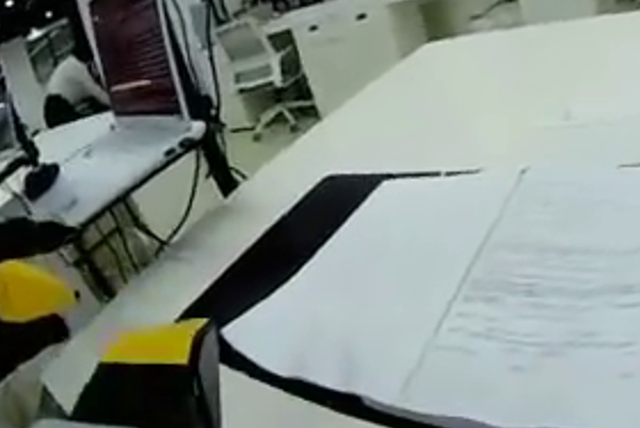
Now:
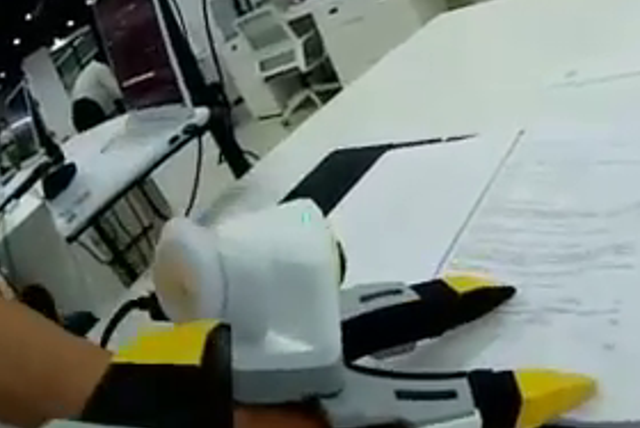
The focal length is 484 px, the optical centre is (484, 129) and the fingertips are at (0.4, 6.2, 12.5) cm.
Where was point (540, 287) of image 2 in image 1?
[554, 320]
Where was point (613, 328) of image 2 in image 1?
[628, 359]
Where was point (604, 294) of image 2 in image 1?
[617, 328]
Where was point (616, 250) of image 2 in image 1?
[626, 288]
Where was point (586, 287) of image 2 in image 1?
[599, 321]
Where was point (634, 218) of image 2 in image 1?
out of view
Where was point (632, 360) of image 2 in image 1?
out of view
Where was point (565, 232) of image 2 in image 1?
[576, 269]
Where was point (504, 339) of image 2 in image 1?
[522, 370]
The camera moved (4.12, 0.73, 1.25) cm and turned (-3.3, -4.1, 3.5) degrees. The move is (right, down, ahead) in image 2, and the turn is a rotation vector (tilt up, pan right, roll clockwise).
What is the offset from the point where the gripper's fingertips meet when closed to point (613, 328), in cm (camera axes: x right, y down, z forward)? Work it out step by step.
Same point in image 1: (628, 359)
Lens distortion: too large to triangulate
Depth ≈ 24.5 cm
Right of the camera ≈ 7.1 cm
Down from the camera ≈ 11.0 cm
From the fingertips = (right, down, depth) − fingertips = (7.1, 11.0, 24.5) − (0.4, 6.2, 12.5) = (6.7, 4.8, 12.0) cm
Between the fingers? no
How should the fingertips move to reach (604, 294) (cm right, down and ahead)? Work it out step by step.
Same point in image 1: (617, 328)
Lens distortion: too large to triangulate
Depth ≈ 27.0 cm
Right of the camera ≈ 7.1 cm
Down from the camera ≈ 9.8 cm
From the fingertips = (right, down, depth) − fingertips = (7.1, 9.8, 27.0) − (0.4, 6.2, 12.5) = (6.7, 3.6, 14.5) cm
Between the fingers? no
